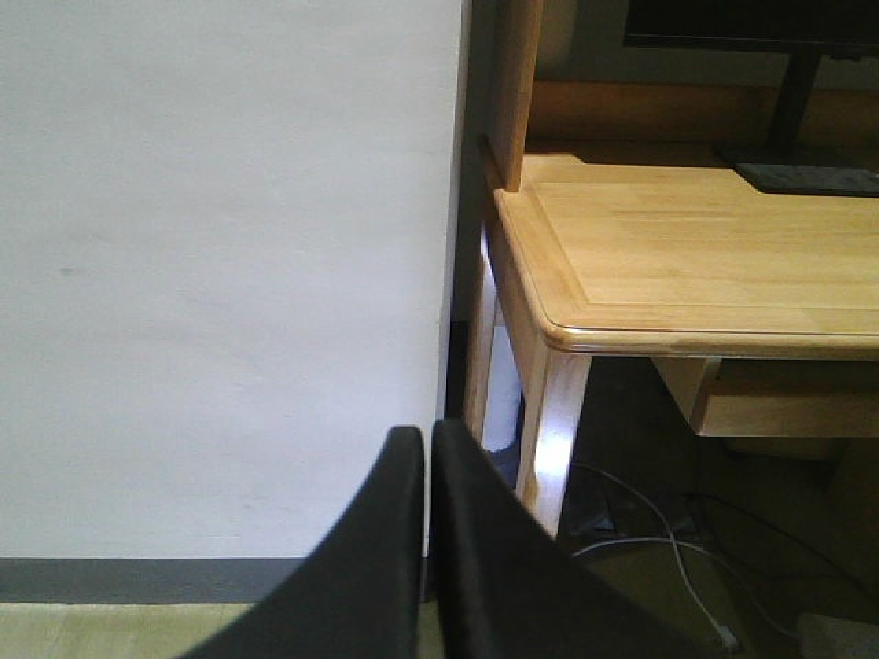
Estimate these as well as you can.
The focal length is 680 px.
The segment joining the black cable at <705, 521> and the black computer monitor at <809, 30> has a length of 37 in.
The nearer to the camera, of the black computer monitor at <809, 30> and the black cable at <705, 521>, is the black computer monitor.
